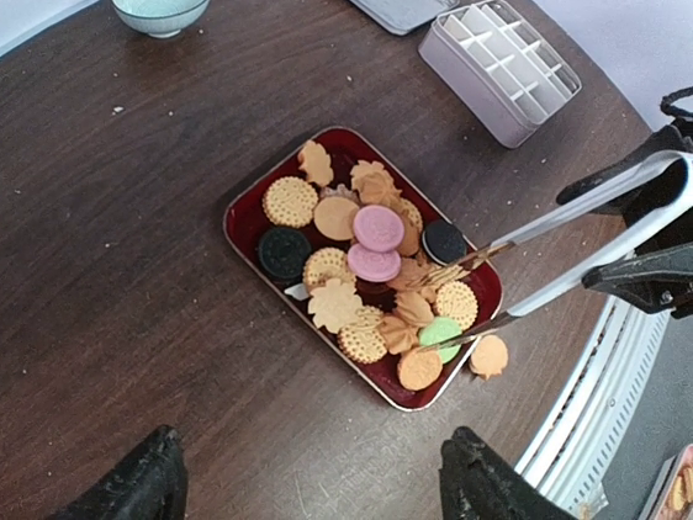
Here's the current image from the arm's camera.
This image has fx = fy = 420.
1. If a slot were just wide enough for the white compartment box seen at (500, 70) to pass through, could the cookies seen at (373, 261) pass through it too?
Yes.
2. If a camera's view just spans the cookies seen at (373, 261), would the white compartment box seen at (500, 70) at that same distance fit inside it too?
No.
